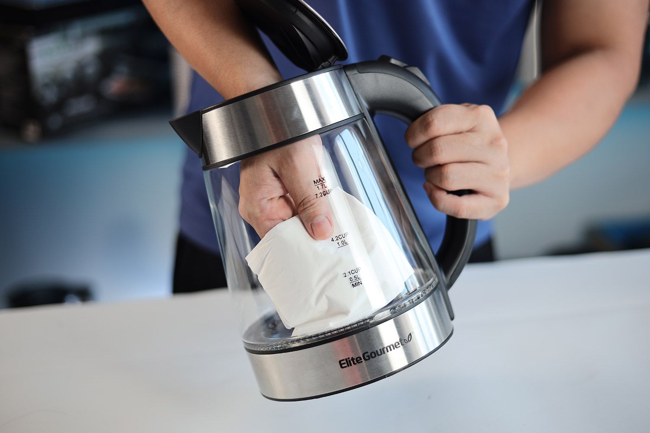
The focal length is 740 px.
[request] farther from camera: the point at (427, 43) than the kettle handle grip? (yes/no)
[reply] Yes
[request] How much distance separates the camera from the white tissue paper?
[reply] 53.0 cm
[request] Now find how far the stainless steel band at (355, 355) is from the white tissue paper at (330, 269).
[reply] 6.9 cm
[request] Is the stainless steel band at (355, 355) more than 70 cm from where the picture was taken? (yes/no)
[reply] No
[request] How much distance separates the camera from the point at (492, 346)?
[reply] 66.0 cm
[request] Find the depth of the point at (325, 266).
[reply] 53.0 cm
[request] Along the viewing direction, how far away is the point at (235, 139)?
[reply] 53.5 cm
